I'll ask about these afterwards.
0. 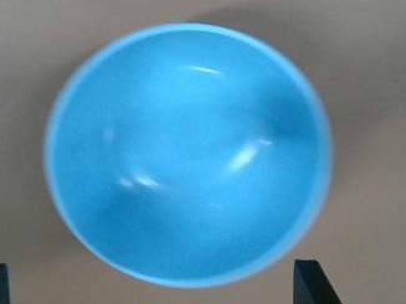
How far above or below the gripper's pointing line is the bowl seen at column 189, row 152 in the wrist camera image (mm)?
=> 17 millimeters up.
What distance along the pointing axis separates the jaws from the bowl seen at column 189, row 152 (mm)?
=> 111 millimeters.
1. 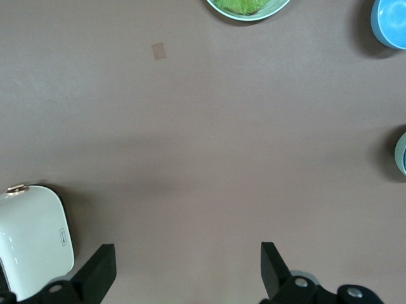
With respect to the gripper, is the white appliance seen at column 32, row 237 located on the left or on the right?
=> Left.
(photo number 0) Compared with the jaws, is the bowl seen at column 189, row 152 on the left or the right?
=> Right.
